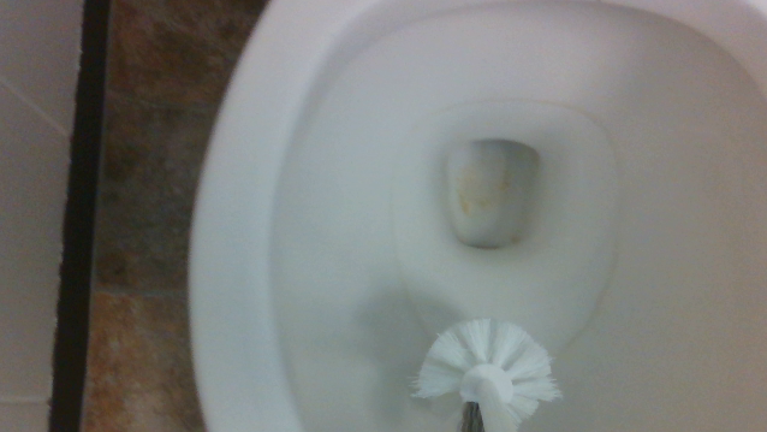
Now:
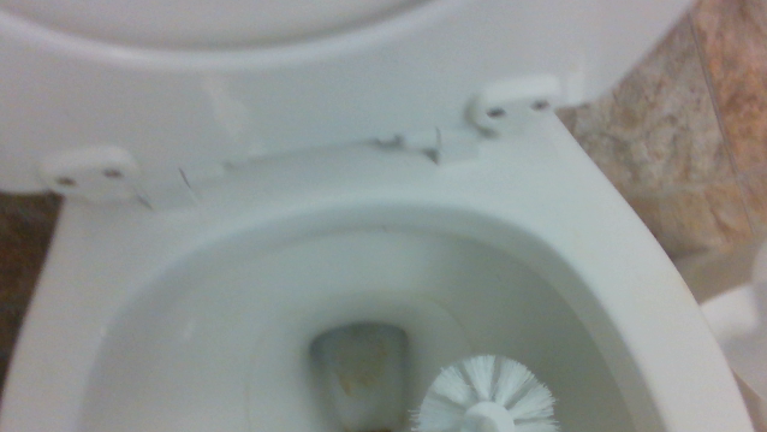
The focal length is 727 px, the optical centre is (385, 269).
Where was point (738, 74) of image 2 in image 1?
out of view
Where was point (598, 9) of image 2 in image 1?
out of view
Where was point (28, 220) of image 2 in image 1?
[155, 55]
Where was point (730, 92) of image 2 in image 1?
out of view
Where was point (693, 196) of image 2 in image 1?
out of view
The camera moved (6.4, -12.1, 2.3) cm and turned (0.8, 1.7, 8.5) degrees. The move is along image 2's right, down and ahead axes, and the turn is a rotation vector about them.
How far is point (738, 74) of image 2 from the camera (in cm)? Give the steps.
Same point in image 1: out of view, so can't triangulate
Estimated depth ~ 74.3 cm
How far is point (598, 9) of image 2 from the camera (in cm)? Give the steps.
Same point in image 1: out of view, so can't triangulate
Estimated depth ~ 27.2 cm
